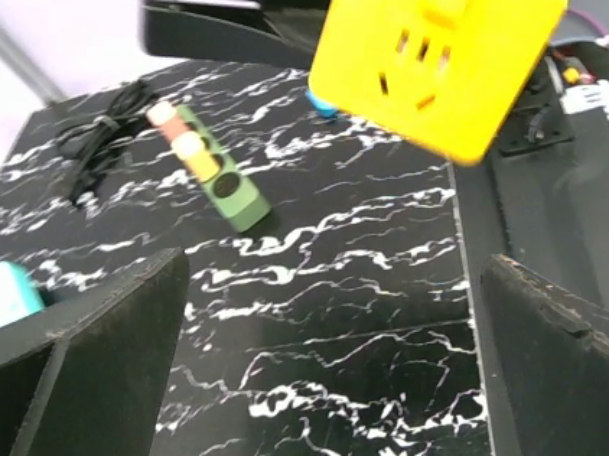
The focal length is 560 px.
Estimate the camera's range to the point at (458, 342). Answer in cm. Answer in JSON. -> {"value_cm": 46.3}
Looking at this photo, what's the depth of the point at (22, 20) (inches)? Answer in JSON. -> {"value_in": 36.2}
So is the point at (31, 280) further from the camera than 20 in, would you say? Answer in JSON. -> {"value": true}
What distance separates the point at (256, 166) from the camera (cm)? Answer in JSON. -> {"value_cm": 68.6}
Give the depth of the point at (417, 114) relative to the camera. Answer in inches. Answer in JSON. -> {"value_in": 6.6}
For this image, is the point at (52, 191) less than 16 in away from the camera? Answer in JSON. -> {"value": false}
